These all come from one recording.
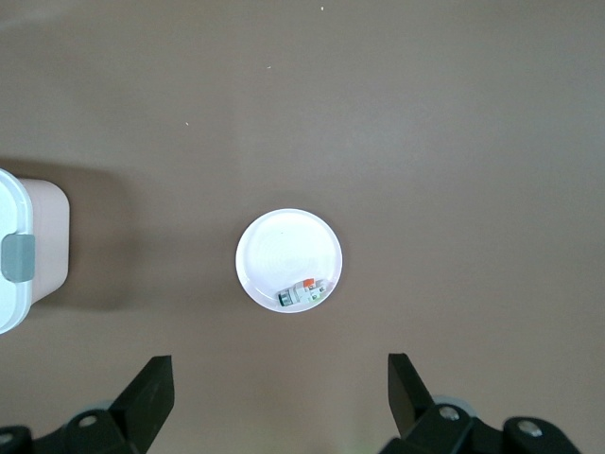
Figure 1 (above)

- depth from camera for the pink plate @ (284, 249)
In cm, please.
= 64.6
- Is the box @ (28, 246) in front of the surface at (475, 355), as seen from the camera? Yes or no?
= Yes.
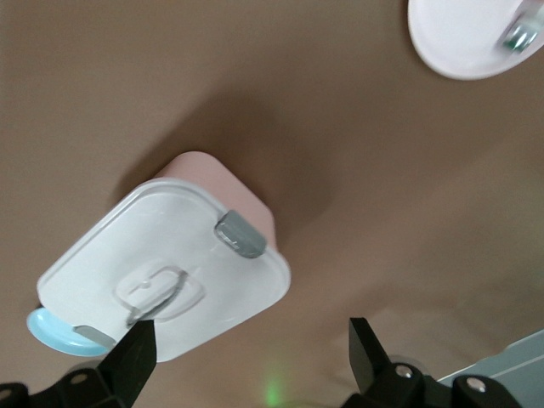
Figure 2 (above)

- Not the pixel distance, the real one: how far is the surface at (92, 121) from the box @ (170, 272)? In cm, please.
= 24.9
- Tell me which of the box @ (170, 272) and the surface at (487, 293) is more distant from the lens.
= surface at (487, 293)
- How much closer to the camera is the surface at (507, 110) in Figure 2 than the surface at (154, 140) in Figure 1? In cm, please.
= 17.8
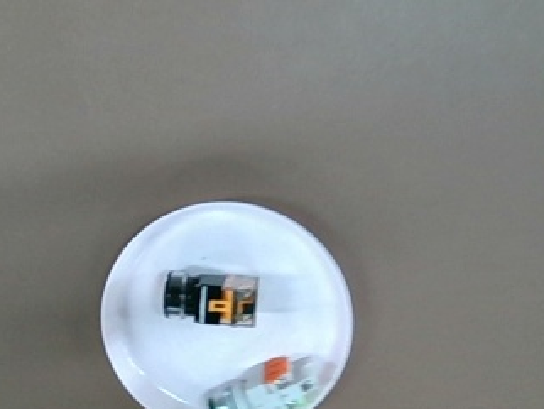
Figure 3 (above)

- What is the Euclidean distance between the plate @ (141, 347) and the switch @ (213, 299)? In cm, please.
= 8.3
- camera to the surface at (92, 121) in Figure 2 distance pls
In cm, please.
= 46.9
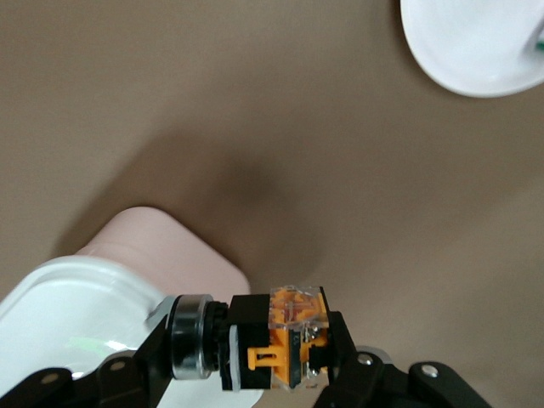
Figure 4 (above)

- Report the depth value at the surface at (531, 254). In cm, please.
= 40.9
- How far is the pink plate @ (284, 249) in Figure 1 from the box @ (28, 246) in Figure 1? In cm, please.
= 37.1
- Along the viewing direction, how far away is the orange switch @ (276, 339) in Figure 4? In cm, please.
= 12.4
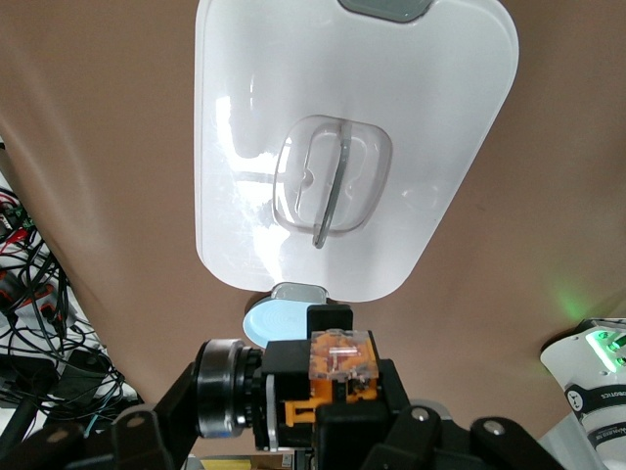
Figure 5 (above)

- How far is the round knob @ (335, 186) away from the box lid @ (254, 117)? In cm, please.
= 8.4
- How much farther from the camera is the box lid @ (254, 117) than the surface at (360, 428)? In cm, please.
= 17.6
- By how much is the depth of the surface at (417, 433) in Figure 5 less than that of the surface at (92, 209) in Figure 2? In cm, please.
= 45.4
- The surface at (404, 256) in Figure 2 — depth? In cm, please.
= 59.6
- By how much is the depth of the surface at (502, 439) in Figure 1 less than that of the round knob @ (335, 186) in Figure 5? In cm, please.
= 20.3
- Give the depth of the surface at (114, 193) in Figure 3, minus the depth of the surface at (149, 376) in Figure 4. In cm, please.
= 36.1
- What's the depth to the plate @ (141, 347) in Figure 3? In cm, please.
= 49.1
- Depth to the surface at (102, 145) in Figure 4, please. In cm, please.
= 35.1
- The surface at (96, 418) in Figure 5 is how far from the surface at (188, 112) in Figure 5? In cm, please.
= 91.2
